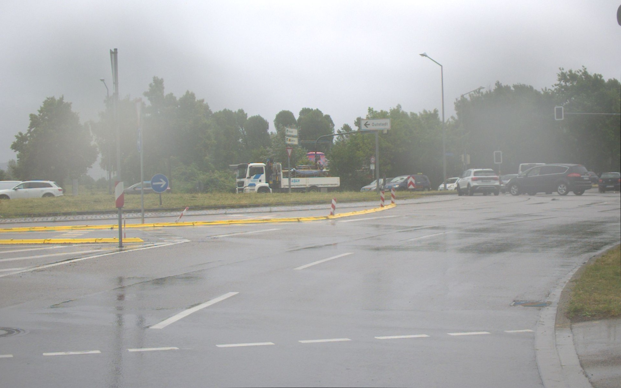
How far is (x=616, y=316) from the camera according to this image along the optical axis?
10.9 metres

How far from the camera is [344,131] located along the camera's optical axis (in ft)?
150

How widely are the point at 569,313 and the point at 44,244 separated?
13136 millimetres

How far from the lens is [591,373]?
8373mm

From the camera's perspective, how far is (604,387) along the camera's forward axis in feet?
25.5

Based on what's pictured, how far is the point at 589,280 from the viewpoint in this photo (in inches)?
536

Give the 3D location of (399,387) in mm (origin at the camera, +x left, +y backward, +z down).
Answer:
(-649, -7855, 1389)

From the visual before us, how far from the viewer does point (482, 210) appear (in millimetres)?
33476

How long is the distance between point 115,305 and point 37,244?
7.53ft

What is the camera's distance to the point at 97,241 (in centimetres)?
2200

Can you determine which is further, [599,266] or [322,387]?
[599,266]

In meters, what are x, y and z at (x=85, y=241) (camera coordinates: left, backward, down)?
(4.42, -21.96, 1.01)

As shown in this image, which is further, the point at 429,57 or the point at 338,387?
the point at 429,57

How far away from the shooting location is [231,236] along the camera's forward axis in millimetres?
23372

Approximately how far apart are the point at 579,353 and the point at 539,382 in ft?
4.18

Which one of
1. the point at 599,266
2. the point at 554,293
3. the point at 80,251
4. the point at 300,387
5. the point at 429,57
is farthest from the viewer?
the point at 429,57

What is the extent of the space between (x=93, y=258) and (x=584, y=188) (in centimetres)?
4225

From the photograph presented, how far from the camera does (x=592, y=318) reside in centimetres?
1081

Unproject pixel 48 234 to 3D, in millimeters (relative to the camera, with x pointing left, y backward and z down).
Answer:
(5735, -24442, 985)

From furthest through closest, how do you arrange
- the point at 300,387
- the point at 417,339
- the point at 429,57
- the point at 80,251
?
the point at 429,57 → the point at 80,251 → the point at 417,339 → the point at 300,387

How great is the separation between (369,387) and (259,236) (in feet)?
51.1

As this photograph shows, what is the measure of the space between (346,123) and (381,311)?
25.8 feet

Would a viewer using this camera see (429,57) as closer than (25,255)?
No
